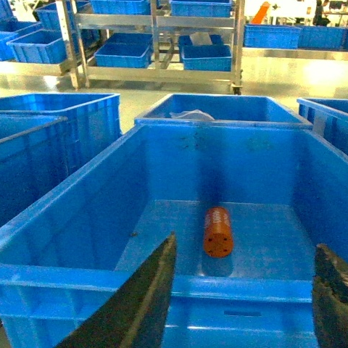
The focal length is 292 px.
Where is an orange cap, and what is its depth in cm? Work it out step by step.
Position in the image: (217, 232)
Edge pixels: (203, 232), (232, 232)
Size in the image = 232 − 203 = 29 px
Physical size ≈ 4.2 cm
Depth = focal length × physical size ÷ size in the image = 292 × 4.2 ÷ 29 = 42.3 cm
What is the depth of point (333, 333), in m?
0.078
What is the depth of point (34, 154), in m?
0.480
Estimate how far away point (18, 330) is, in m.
0.177
